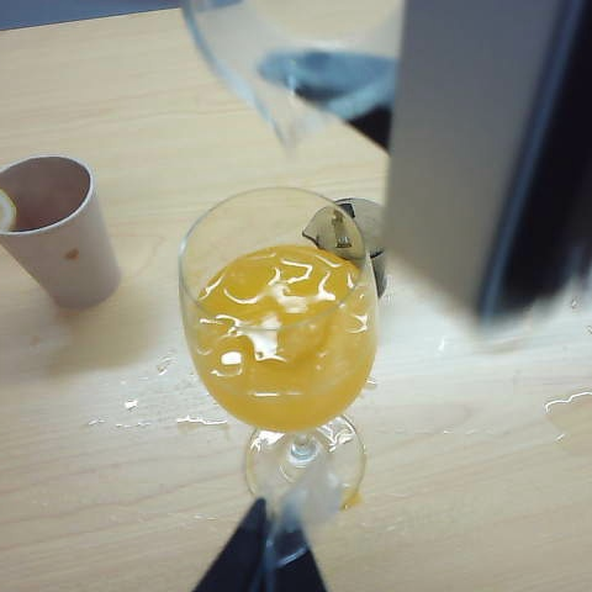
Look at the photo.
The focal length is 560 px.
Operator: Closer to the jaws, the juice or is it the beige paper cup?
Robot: the juice
